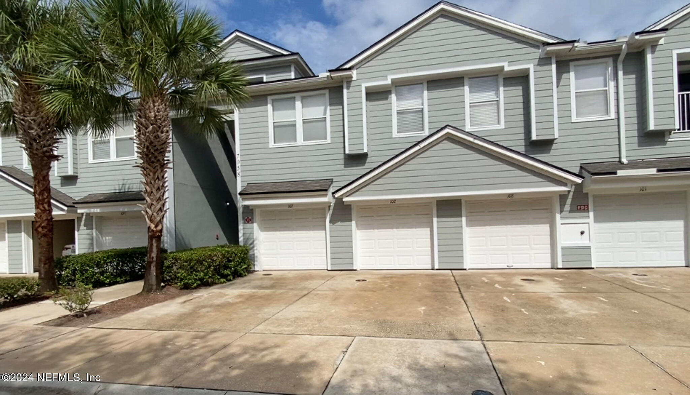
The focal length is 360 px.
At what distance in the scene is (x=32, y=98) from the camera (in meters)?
8.22

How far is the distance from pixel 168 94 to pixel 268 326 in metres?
6.19

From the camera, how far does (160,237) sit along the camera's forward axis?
8555 mm

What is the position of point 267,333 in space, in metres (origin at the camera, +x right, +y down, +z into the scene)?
(-1.19, 2.09, 5.53)

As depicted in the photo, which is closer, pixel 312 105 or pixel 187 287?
pixel 187 287

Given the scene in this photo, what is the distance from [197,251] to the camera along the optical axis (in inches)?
391

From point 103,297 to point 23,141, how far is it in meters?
4.08

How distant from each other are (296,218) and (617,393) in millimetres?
9680

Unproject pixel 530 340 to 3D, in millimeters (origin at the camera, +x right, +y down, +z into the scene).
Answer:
(2547, 1959, 4926)

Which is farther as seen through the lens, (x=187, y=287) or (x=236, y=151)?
(x=236, y=151)

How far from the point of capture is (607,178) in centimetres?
961

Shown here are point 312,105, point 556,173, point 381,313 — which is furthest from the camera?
point 312,105

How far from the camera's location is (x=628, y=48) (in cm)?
1007

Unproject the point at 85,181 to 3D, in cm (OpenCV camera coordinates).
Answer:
(-968, -60, 1338)

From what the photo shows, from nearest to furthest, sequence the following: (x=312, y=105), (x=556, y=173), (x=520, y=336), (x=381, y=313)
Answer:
(x=520, y=336) < (x=381, y=313) < (x=556, y=173) < (x=312, y=105)

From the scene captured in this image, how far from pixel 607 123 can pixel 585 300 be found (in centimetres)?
601

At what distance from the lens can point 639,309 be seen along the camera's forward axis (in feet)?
20.5

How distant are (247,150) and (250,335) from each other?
322 inches

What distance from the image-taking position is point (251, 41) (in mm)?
14930

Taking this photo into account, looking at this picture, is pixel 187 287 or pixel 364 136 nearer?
pixel 187 287

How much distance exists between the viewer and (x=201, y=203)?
46.0 ft

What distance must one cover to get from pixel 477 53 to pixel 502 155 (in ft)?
10.9

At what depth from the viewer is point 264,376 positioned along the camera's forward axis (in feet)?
13.3
